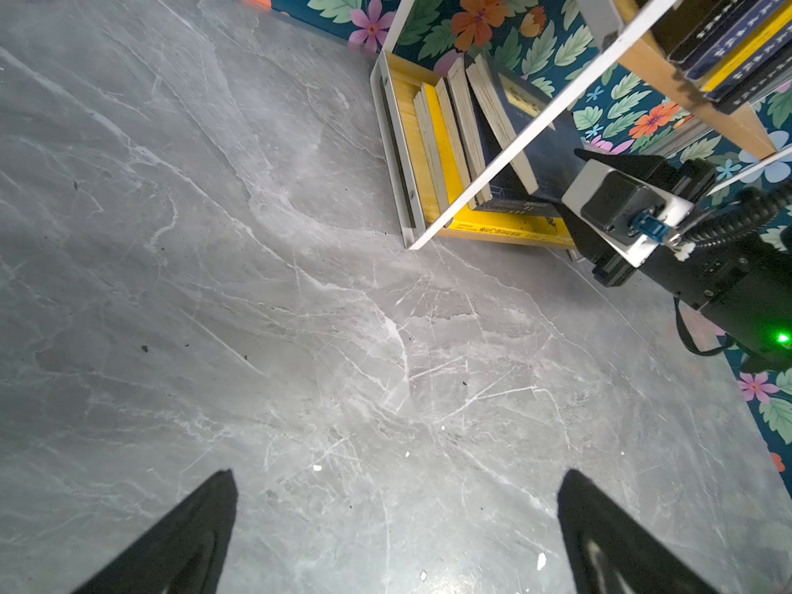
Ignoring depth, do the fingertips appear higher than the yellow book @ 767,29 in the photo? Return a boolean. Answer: false
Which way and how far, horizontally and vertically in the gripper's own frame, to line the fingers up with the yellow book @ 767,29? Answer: right 0.185 metres / up 0.126 metres
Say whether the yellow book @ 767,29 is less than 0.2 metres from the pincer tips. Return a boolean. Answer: false
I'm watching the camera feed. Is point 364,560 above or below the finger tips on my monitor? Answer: below
